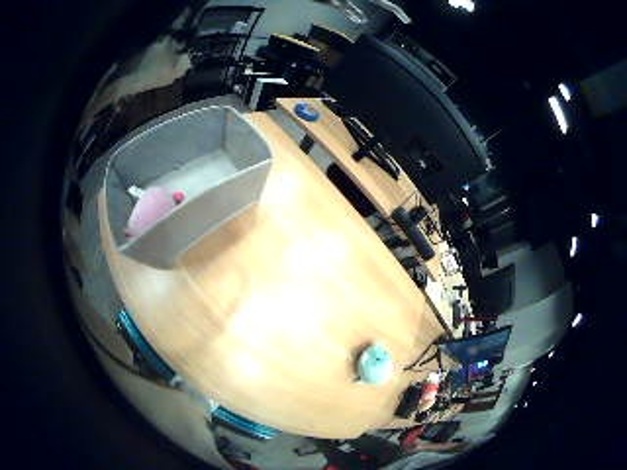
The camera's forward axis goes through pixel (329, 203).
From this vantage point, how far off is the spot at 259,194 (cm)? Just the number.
36
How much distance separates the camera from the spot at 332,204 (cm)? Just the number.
53
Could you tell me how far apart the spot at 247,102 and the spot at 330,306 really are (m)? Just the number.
2.47
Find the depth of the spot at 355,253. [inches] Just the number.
19
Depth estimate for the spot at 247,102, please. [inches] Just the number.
62
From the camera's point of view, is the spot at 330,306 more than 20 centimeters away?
yes
